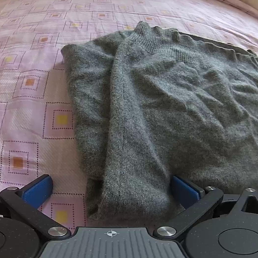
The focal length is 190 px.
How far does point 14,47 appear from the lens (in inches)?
8.07

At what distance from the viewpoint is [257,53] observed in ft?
1.032

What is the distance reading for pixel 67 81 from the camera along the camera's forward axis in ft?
0.554

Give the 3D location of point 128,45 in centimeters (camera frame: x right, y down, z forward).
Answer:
(0.1, -9.8, 20.2)

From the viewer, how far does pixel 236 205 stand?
0.234 feet

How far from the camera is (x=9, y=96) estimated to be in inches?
6.50

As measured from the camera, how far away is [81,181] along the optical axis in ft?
0.452

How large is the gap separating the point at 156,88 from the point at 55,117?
10.0 centimetres

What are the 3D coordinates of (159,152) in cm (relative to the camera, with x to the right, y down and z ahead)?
(2.5, 1.9, 14.8)

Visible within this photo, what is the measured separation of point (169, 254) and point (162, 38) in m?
0.249

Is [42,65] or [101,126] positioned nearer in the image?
[101,126]

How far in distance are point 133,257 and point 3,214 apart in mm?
72

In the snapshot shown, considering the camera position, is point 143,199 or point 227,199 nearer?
point 227,199

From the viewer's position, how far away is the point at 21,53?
0.200m

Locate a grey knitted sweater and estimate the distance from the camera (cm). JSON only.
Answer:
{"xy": [175, 108], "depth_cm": 17.3}

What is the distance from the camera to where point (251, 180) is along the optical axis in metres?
0.144

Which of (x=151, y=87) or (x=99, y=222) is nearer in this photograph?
(x=99, y=222)

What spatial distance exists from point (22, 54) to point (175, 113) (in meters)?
0.202
